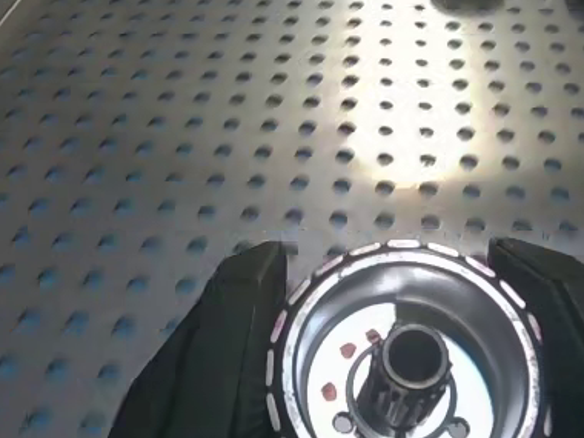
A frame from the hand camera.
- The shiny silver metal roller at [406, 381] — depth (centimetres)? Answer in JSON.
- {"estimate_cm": 7.8}
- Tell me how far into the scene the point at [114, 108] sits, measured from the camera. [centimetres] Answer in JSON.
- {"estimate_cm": 25.9}
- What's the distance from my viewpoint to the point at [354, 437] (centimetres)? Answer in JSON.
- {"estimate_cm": 8.3}
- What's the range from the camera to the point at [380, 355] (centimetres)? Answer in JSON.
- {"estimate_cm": 8.0}
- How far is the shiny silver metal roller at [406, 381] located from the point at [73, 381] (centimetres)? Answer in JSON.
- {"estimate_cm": 12.9}
